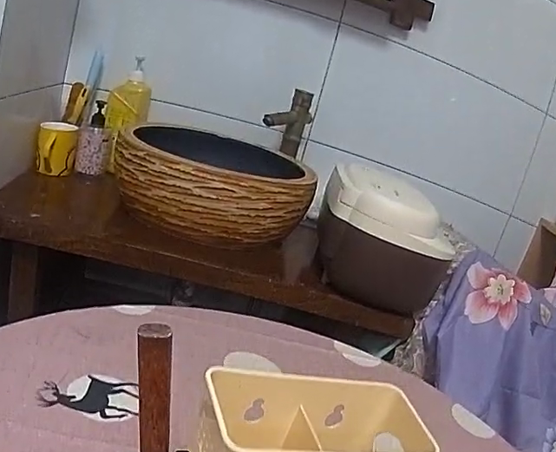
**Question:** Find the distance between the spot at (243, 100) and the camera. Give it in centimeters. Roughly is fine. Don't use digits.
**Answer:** one hundred twenty-four centimetres

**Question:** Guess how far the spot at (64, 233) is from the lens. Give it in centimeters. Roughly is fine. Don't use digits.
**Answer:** eighty-two centimetres

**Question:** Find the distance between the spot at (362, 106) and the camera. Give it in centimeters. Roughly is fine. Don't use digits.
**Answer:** one hundred twenty-seven centimetres

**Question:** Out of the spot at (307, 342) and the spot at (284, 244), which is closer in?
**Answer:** the spot at (307, 342)

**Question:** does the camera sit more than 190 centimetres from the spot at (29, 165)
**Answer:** nope

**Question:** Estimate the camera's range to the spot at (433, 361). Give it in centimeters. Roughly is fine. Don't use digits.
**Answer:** ninety centimetres

